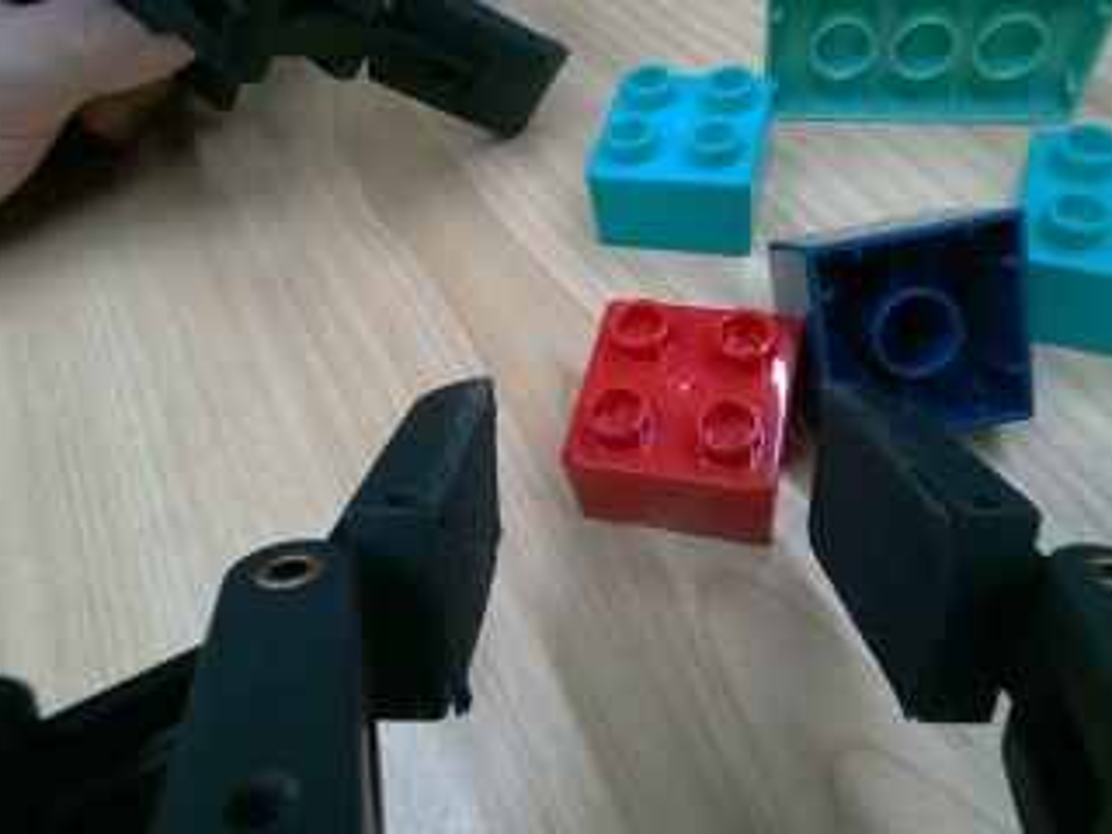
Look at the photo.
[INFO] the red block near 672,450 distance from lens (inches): 4.3
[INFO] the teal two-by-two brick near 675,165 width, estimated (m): 0.032
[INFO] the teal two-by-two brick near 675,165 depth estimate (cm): 14.2
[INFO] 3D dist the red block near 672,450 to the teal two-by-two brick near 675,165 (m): 0.062
